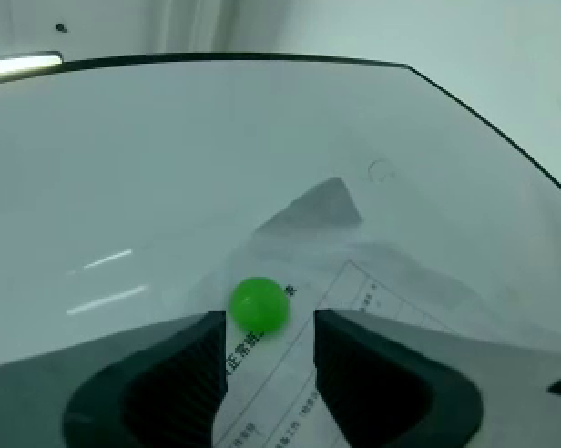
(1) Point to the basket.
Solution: This photo doesn't show any basket.
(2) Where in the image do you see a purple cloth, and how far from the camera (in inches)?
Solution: No purple cloth in view, so I can't say.
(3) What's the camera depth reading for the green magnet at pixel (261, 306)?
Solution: 5.6 in
